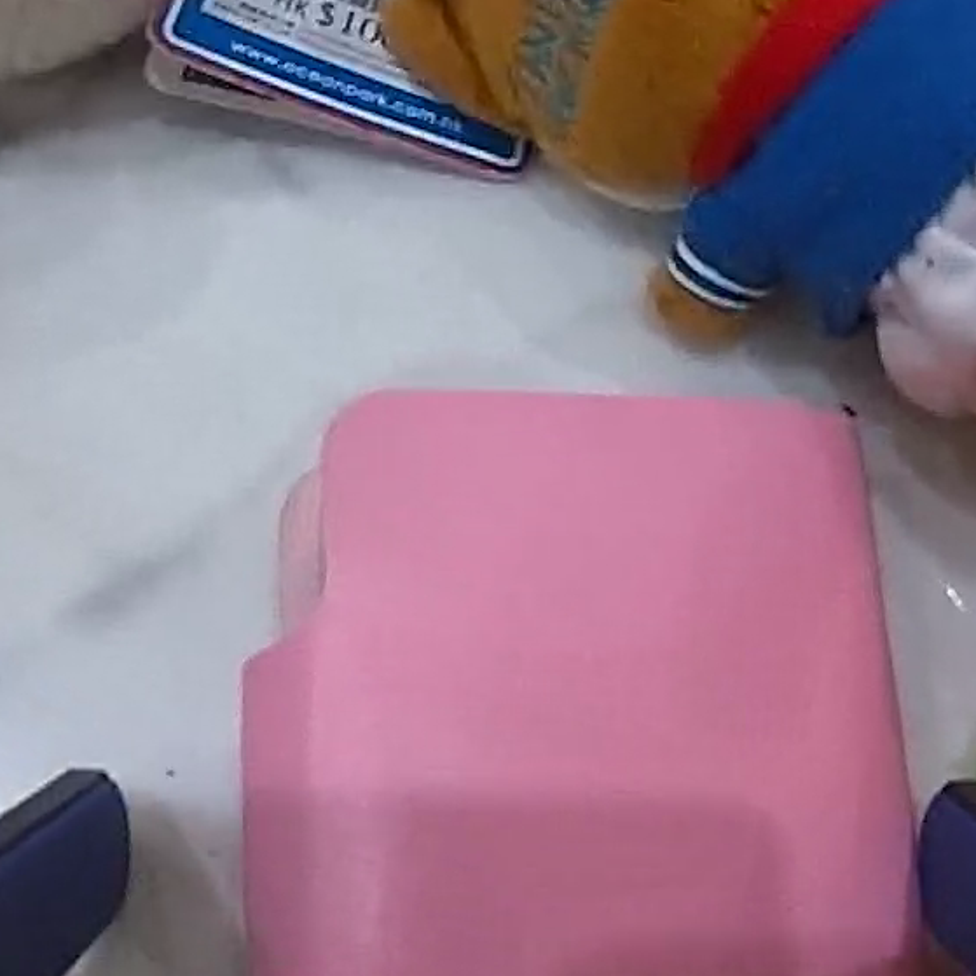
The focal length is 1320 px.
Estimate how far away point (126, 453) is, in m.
0.174
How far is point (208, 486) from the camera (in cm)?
17.3
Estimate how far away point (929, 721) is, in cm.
17.1
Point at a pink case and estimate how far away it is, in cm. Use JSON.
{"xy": [578, 706], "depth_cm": 12.7}
